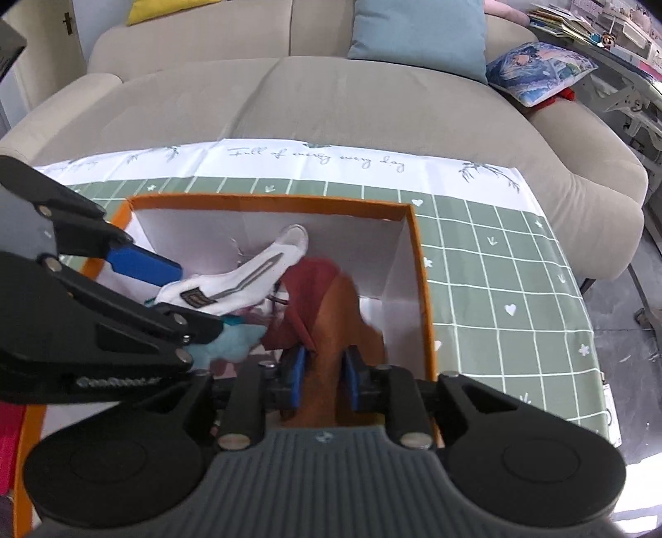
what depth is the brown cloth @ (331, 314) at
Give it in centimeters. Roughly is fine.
12 centimeters.
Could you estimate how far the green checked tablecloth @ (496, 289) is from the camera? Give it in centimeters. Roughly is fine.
29 centimeters.
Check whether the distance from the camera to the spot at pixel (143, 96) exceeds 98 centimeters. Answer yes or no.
No.
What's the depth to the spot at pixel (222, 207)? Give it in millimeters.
197 millimeters.
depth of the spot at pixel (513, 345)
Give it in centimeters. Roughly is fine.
25 centimeters.
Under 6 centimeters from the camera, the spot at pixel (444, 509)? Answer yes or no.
Yes.
